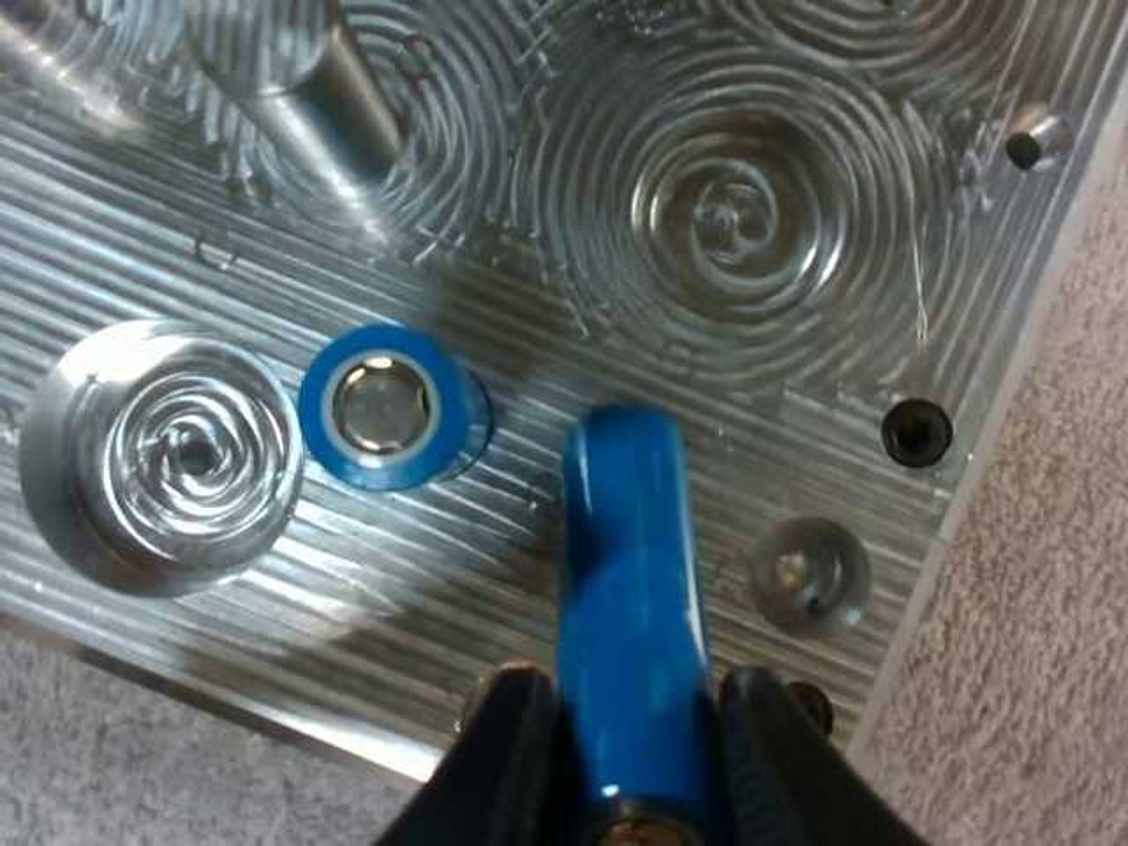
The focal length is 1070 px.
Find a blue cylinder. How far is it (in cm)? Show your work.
Pixel: (631, 656)
Edge pixels: (558, 637), (702, 620)
Apparent size = √((702 - 558)² + (637 - 620)²) = 145 px
Real size ≈ 1.6 cm
Depth = focal length · real size / apparent size = 1070 · 1.6 / 145 = 11.8 cm
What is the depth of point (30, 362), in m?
0.16
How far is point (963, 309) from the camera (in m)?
0.16
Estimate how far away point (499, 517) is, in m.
0.16
